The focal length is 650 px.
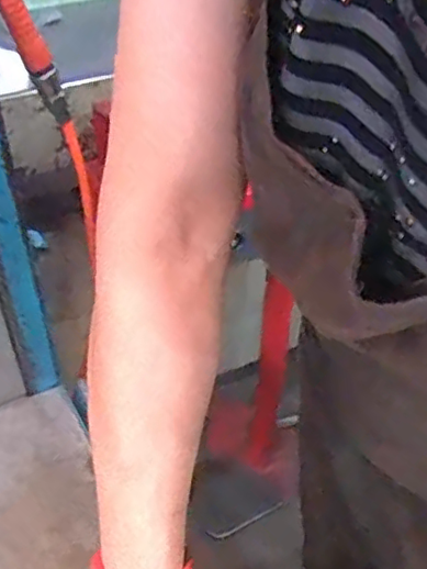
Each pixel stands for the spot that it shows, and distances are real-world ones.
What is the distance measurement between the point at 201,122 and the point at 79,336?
30.05 inches

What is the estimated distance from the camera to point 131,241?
1.099 feet

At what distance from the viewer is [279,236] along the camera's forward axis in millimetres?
307

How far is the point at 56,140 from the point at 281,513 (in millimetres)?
860

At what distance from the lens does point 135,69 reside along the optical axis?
1.011 feet

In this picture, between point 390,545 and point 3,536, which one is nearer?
point 390,545

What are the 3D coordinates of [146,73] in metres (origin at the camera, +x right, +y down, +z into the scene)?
(-0.031, -0.094, 0.305)

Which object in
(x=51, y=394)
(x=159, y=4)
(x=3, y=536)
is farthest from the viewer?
(x=51, y=394)

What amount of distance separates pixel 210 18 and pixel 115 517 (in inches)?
10.02

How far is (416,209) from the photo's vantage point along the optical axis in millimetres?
238

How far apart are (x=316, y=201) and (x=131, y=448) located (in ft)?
0.543

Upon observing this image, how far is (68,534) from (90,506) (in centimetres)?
3.3

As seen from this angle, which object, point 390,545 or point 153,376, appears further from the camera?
point 390,545

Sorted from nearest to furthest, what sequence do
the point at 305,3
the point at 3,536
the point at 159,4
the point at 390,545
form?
the point at 305,3, the point at 159,4, the point at 390,545, the point at 3,536

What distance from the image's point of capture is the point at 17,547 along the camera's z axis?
578mm

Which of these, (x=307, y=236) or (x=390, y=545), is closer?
(x=307, y=236)

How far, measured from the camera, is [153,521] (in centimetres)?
34.4

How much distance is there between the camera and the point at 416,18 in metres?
0.212

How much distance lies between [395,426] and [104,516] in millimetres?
185

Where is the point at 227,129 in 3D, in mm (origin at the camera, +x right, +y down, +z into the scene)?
(7, -73, 319)

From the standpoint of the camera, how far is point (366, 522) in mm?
494

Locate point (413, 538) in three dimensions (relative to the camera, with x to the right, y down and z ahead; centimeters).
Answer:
(14.6, 18.5, 45.8)

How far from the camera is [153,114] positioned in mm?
315
